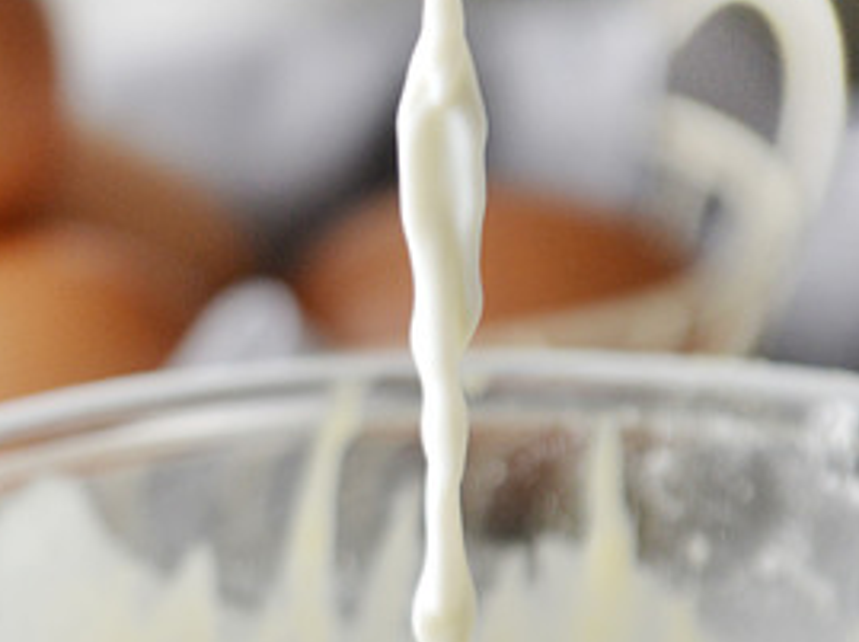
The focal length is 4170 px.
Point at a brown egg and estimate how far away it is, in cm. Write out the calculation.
Position in the image: (512, 266)
Opposite edges: (292, 282), (675, 247)
Size in pixels = √((675 - 292)² + (282 - 247)²) = 385 px
Actual size ≈ 5.3 cm
Distance from the camera = focal length · actual size / size in pixels = 4170 · 5.3 / 385 = 57.4 cm
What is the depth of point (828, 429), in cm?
42.1
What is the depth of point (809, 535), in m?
0.43
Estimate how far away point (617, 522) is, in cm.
43.2
